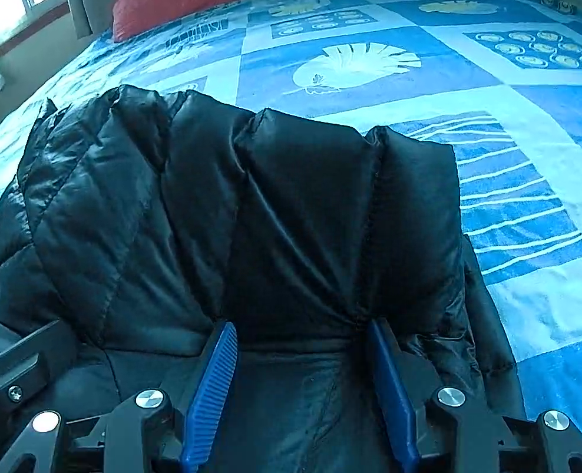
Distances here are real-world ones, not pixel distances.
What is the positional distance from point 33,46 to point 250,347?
2254mm

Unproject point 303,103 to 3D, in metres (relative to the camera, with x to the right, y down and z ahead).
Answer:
(0.011, -0.117, 0.306)

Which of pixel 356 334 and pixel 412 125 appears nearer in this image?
pixel 356 334

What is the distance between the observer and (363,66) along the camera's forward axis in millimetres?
340

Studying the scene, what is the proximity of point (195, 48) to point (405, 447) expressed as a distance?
67.4cm

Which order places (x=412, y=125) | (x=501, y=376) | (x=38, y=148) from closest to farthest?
1. (x=501, y=376)
2. (x=38, y=148)
3. (x=412, y=125)

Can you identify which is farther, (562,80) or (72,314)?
(562,80)

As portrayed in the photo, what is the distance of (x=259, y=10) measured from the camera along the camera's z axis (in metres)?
0.733

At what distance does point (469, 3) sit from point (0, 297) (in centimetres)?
71.7

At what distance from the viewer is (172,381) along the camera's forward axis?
0.271 ft

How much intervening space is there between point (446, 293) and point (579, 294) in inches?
3.29

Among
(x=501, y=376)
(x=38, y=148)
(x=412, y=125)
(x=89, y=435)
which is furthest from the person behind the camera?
(x=412, y=125)

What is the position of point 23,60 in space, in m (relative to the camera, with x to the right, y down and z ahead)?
(-1.554, -1.017, 1.482)

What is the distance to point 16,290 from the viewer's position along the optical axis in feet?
0.374

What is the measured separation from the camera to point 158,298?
11.5cm

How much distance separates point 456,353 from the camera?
0.101 meters

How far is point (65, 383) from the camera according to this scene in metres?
0.102

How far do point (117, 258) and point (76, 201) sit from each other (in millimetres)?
29

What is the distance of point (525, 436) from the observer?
0.060 meters

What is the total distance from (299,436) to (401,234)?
6.6cm

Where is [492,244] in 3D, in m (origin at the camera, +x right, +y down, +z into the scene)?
(0.097, 0.003, 0.156)

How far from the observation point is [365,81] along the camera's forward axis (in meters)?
0.311

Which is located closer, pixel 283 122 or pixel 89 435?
pixel 89 435
